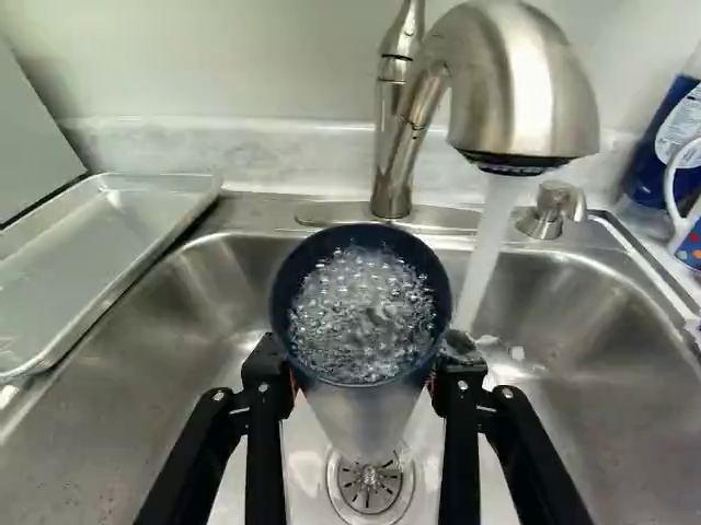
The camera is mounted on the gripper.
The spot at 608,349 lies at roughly 29.0 centimeters from the camera.
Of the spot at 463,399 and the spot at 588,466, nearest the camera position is the spot at 463,399.
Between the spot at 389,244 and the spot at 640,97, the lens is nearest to the spot at 389,244.
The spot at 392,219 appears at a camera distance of 33.0 centimeters.
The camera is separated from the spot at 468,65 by 10.1 centimeters.
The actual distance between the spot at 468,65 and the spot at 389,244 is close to 7.8 centimeters.
